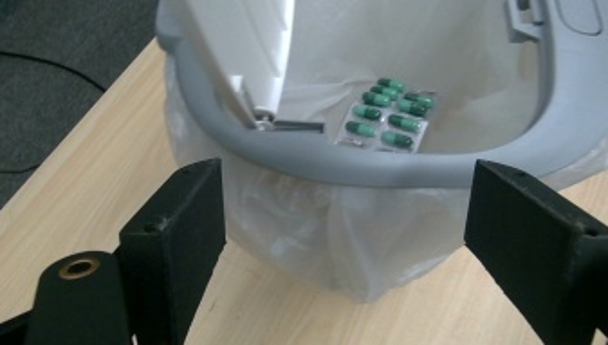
- The spot at pixel [551, 13] is how far from the camera in centimetres?
= 18
- What's the as-the-crow-flies distance from the spot at pixel [551, 13] to the green-capsule blister pack at [386, 114] in centimetres?
= 12
- If you stretched a string from the spot at pixel [471, 313] straight to the spot at pixel [35, 147], how long would it be in centimetres?
= 131
- How far is the green-capsule blister pack at [386, 114] from where the picture was taken in centimetres?
= 27
